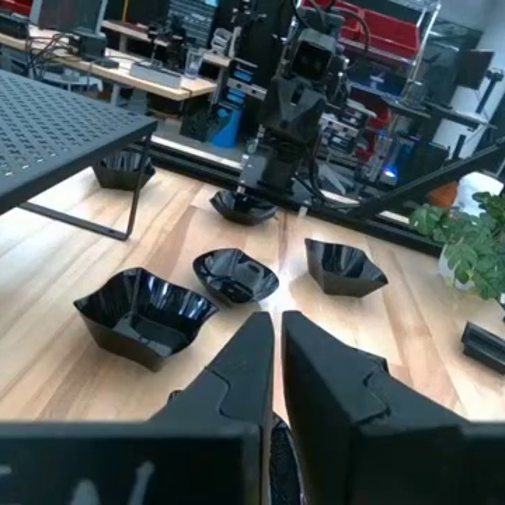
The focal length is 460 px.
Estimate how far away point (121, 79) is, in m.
1.79
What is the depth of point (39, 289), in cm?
38.0
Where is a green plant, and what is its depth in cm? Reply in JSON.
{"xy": [491, 240], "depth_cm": 59.7}
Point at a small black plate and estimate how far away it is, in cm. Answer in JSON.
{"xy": [239, 279], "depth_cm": 44.2}
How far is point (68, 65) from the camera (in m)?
1.81
